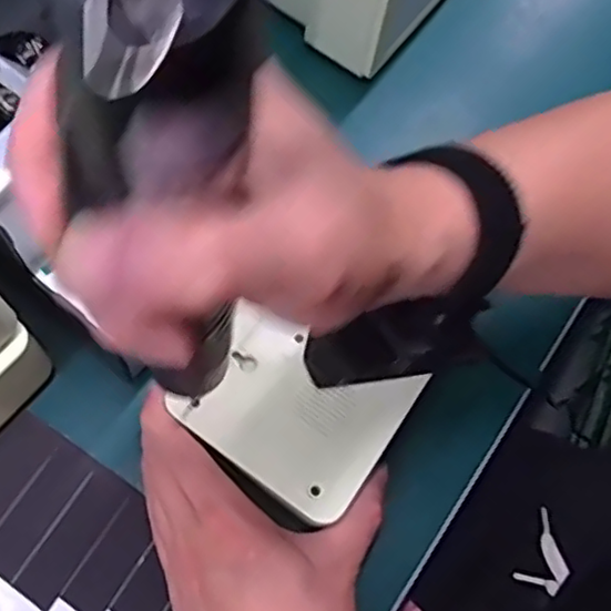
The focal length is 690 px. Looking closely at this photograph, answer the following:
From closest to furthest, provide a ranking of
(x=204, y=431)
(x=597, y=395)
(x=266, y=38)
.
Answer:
(x=204, y=431) < (x=266, y=38) < (x=597, y=395)

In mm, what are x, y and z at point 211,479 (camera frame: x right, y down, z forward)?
(-46, 81, 325)

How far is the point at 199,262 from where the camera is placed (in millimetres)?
140

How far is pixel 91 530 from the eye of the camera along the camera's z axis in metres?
0.366

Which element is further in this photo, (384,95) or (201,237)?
(384,95)

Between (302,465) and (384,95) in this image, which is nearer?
(302,465)

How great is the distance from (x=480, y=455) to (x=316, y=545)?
0.102m

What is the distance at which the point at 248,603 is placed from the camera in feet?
0.990

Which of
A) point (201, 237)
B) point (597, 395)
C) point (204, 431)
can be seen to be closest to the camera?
point (201, 237)

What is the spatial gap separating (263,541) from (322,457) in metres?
0.049

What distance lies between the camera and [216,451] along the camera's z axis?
13.21 inches

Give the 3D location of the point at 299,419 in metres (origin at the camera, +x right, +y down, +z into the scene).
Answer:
(-0.005, 0.055, 0.340)

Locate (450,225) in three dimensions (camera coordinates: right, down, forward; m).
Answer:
(0.044, -0.026, 0.226)

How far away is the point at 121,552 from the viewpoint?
364 mm

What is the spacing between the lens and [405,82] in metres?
0.482

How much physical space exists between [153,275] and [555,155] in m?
0.194

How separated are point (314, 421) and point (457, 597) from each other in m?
0.219

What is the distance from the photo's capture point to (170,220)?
0.139 m

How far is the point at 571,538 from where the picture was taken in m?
0.497

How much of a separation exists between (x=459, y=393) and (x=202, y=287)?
0.845ft

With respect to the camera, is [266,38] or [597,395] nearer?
[266,38]

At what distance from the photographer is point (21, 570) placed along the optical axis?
1.154 feet

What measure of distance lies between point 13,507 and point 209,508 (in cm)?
12.4
